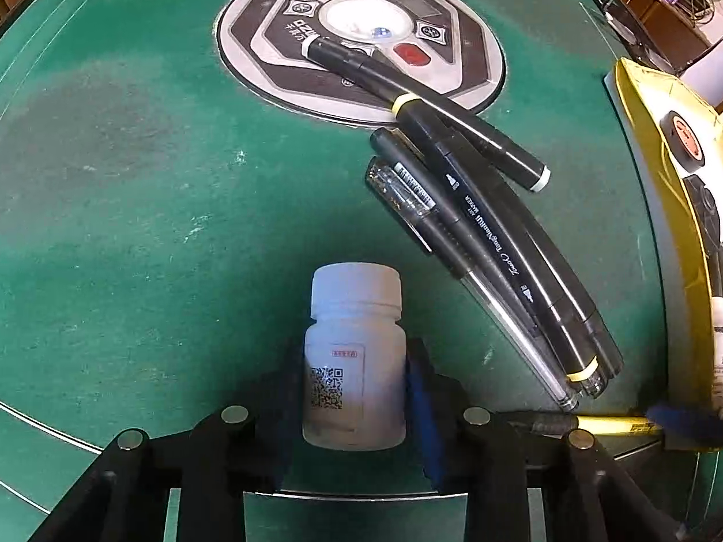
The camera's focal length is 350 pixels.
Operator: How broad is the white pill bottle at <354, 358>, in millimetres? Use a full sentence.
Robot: The estimated width of the white pill bottle at <354, 358> is 31 mm.
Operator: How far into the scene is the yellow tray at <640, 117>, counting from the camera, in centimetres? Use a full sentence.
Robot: From the lens, the yellow tray at <640, 117> is about 18 cm away.
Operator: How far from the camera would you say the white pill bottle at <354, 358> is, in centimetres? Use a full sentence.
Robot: The range from the camera to the white pill bottle at <354, 358> is 10 cm.
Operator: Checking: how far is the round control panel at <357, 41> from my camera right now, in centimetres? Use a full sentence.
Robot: The distance from the camera to the round control panel at <357, 41> is 19 cm.
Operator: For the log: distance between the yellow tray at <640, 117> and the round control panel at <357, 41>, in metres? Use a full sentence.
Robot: The 3D distance between the yellow tray at <640, 117> and the round control panel at <357, 41> comes to 0.21 m.
